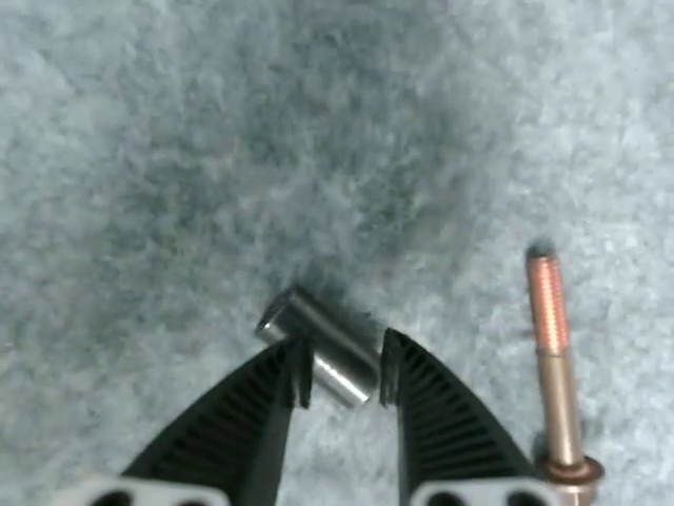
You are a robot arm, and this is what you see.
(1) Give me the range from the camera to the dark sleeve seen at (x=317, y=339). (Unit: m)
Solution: Approx. 0.123 meters
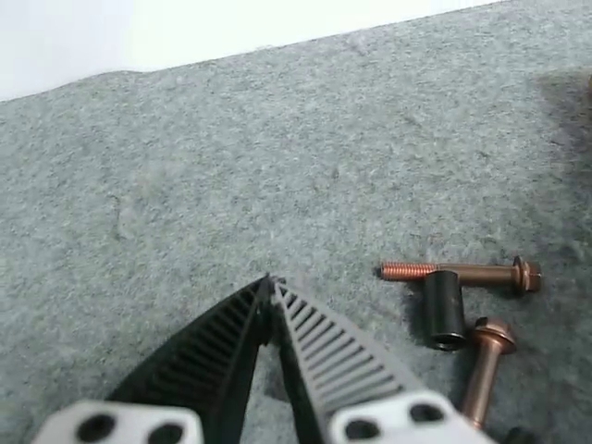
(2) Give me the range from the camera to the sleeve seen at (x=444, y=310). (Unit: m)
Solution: Approx. 0.185 meters
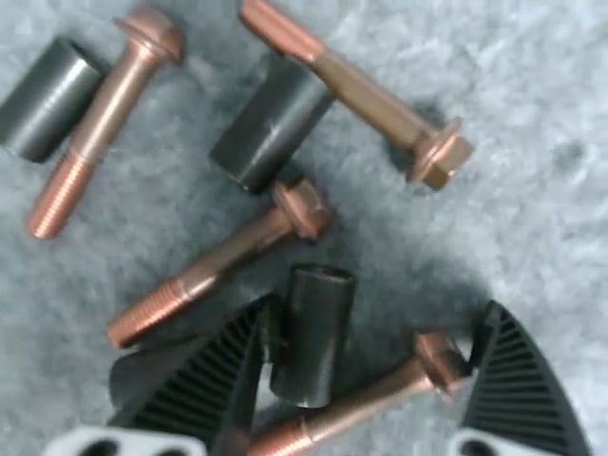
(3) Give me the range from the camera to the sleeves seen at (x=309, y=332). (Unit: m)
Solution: Approx. 0.110 meters
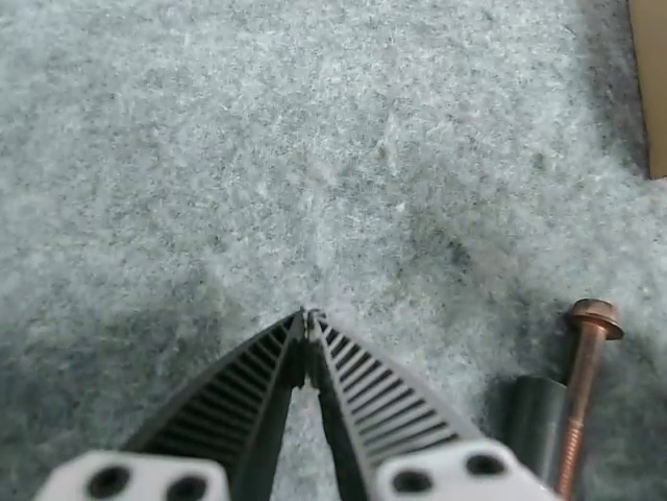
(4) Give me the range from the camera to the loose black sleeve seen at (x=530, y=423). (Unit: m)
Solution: Approx. 0.148 meters
